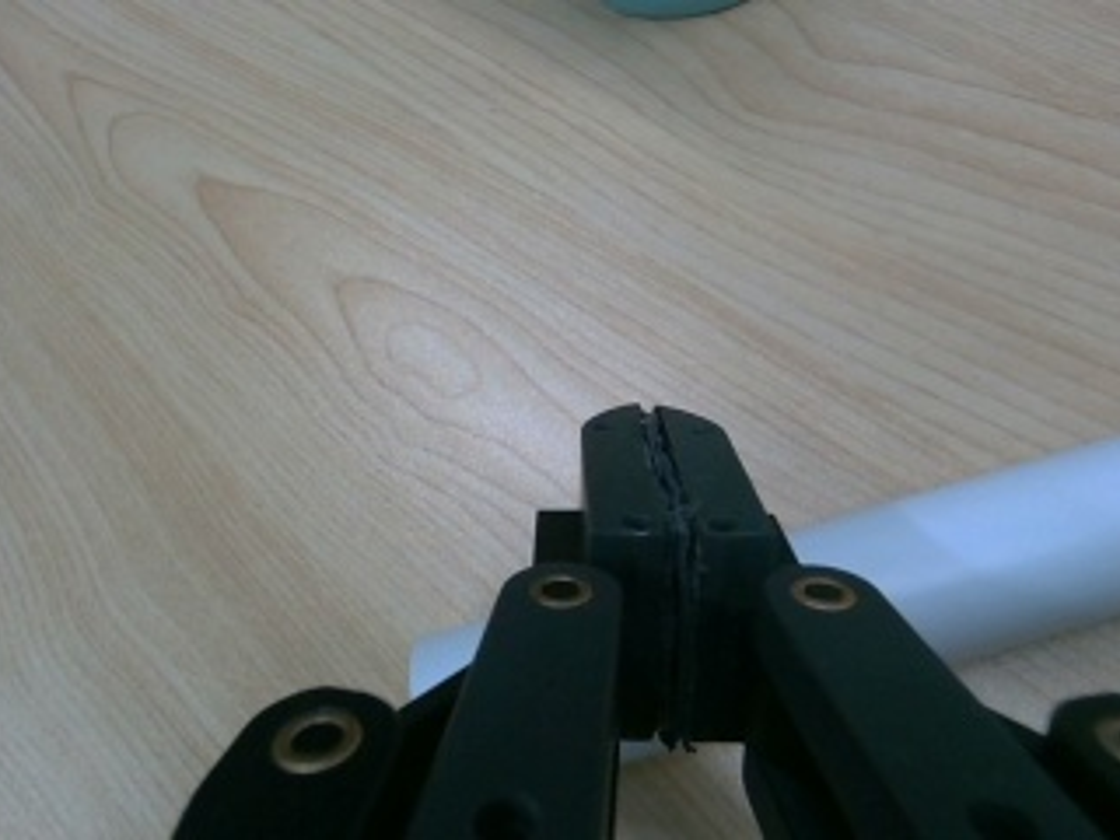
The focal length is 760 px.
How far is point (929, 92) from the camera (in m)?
0.173
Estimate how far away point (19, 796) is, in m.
0.127
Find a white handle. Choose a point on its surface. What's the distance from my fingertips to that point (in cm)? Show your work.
Where the fingertips would meet: at (643, 463), depth ≈ 11.2 cm
White handle: at (1104, 526), depth ≈ 11.0 cm
Forward = object depth − fingertip depth = 11.0 − 11.2 = -0.2 cm
Right of the fingertips ≈ 6.7 cm
Down from the fingertips ≈ 0.9 cm
Straight-line distance = √(forward² + right² + down²) = √((-0.2)² + 6.7² + 0.9²) = 6.8 cm
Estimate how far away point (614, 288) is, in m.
0.159
